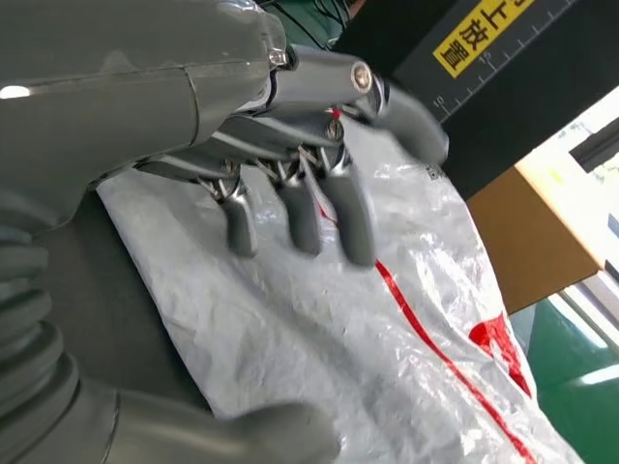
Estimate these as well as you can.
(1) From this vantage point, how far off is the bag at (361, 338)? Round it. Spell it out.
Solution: seventeen centimetres
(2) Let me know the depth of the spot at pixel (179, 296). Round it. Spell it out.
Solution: twenty centimetres
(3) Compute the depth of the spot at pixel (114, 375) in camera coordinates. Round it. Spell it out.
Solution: seventeen centimetres
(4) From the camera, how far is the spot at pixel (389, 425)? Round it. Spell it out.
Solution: fifteen centimetres
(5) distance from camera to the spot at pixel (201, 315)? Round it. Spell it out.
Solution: nineteen centimetres
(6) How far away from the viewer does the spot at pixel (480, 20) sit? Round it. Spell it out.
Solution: twenty-four centimetres
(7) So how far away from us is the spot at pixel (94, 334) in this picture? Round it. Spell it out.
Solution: seventeen centimetres
